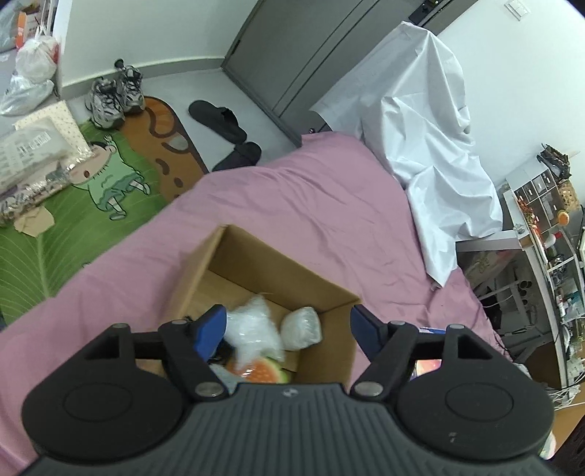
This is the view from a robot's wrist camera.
Q: Which is farther out, the spot at pixel [174, 331] or the spot at pixel [431, 136]?
A: the spot at pixel [431, 136]
Q: what depth is the spot at pixel [286, 127] at
A: 120.4 cm
Q: What is the distance between the camera and the spot at pixel [153, 160]?
A: 77.5 cm
Q: What's the depth to the spot at pixel [358, 274]?
A: 38.9 cm
Q: Along the viewing direction, how far away is the spot at pixel [117, 204]?
A: 65.4 cm
Q: So is the spot at pixel [441, 118] further from the camera than 100 cm, would you say?
A: no
